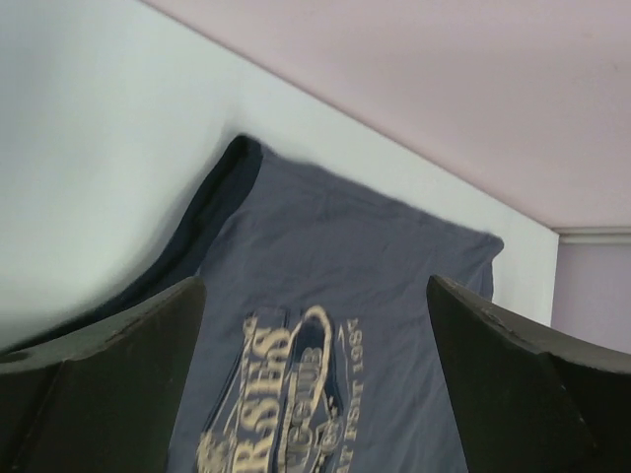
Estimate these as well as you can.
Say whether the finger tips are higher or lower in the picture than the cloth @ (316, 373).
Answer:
higher
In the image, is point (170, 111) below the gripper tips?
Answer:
no
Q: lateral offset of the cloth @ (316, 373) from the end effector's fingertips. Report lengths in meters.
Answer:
0.003 right
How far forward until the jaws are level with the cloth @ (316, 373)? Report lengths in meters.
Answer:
0.056
